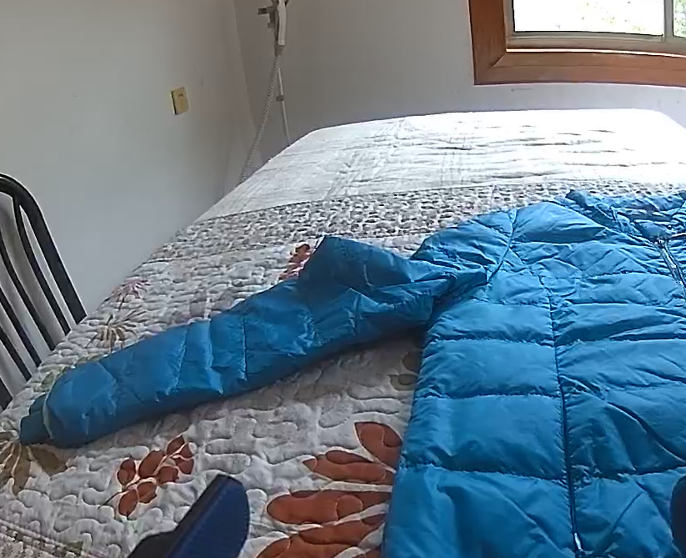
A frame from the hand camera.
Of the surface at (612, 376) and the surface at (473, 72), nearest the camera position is the surface at (612, 376).
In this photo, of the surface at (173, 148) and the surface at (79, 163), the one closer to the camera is the surface at (79, 163).
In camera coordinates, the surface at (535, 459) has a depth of 0.9 feet.
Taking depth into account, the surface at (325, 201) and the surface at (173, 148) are 3.6 feet apart.
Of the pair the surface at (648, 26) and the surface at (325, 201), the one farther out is the surface at (648, 26).
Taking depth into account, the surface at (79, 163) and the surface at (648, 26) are 7.0 feet apart.
